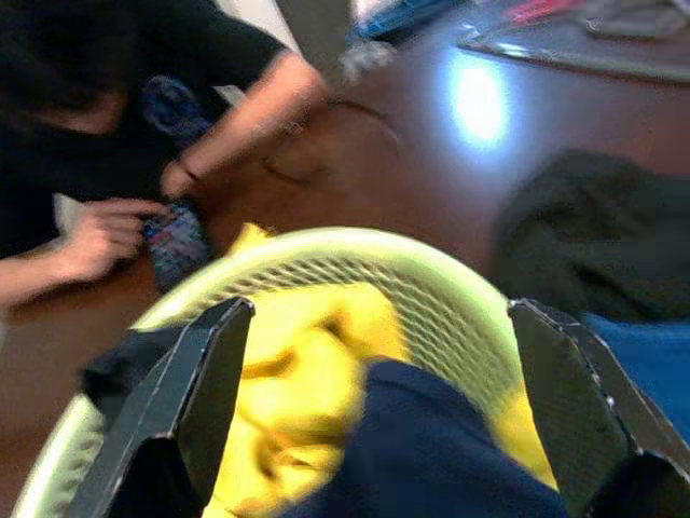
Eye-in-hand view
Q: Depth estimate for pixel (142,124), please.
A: 59.8 cm
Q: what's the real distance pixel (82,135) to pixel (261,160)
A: 22.9 cm
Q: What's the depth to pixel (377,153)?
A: 46.3 cm
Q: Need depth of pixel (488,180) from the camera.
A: 36.9 cm
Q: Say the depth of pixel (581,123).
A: 37.1 cm
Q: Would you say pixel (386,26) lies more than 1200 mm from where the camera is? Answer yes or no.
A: no
